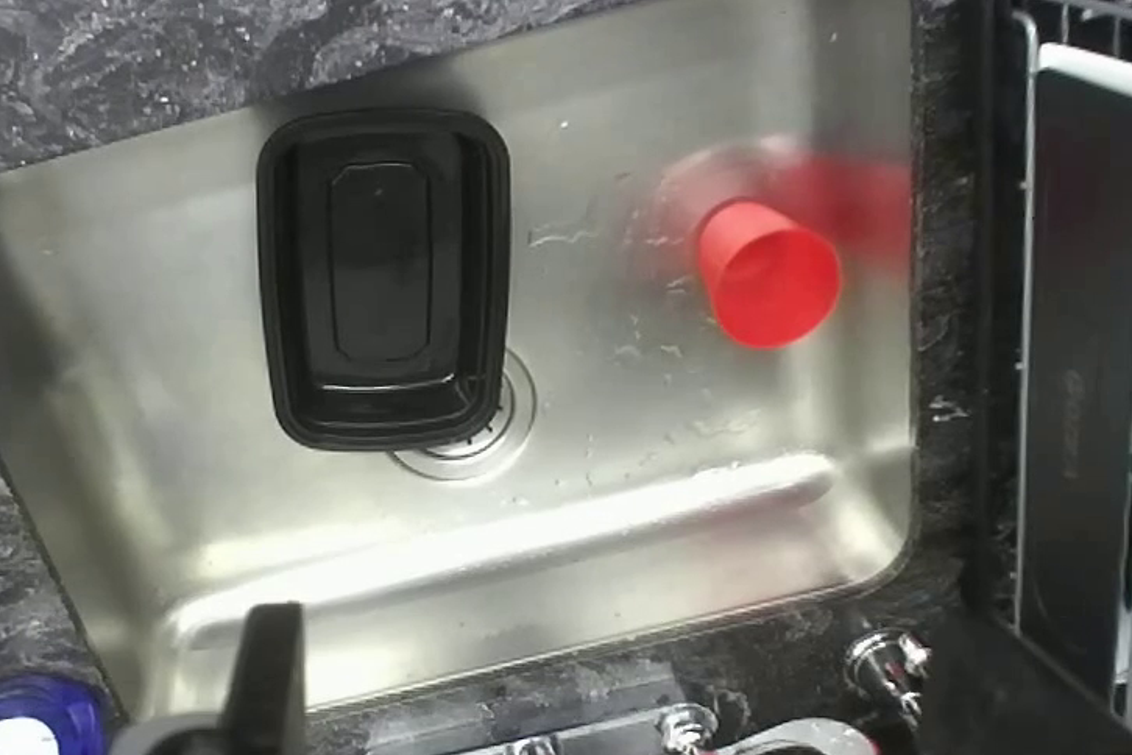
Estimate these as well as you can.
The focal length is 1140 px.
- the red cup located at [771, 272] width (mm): 77
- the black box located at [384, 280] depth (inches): 29.8
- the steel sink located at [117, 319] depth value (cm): 76.0
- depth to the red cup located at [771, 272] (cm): 67.5
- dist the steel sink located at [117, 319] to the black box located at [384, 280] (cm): 17.9
